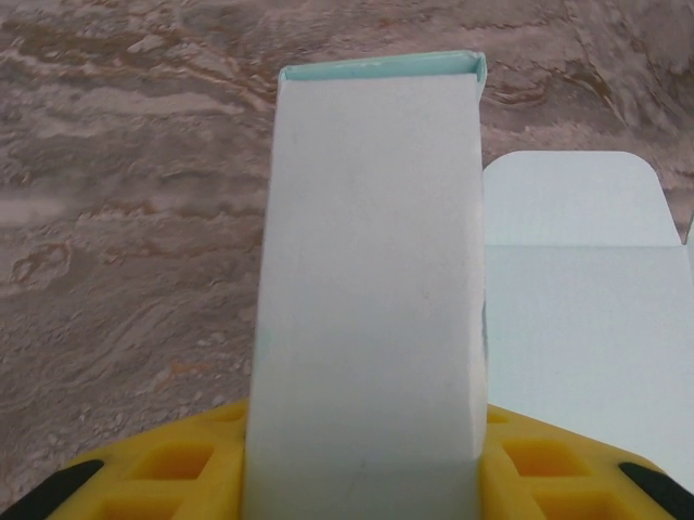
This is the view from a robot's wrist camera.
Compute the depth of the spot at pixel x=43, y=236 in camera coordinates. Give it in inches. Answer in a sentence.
Along the camera's viewing axis, the spot at pixel x=43, y=236 is 6.7 in out.
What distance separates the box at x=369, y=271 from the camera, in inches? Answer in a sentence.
Along the camera's viewing axis, the box at x=369, y=271 is 2.8 in out.
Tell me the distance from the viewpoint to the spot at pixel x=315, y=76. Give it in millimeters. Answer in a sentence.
In camera coordinates, the spot at pixel x=315, y=76 has a depth of 81 mm.
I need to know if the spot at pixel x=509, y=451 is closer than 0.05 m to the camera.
No.
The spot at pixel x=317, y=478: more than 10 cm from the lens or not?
No.
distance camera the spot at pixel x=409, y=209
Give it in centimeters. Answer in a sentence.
From where the picture was taken, the spot at pixel x=409, y=209 is about 7.3 cm away.
